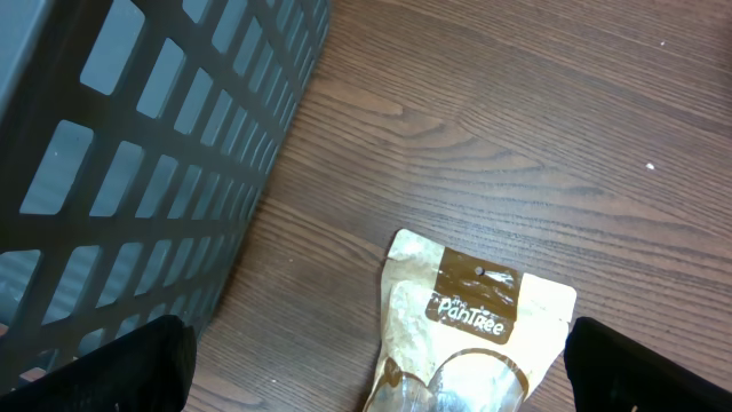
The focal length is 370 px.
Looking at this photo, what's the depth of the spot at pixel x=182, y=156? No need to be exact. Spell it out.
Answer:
sixteen centimetres
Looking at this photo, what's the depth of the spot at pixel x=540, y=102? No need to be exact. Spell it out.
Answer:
thirty-three centimetres
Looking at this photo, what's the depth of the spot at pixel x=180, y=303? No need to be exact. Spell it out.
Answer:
twenty-two centimetres
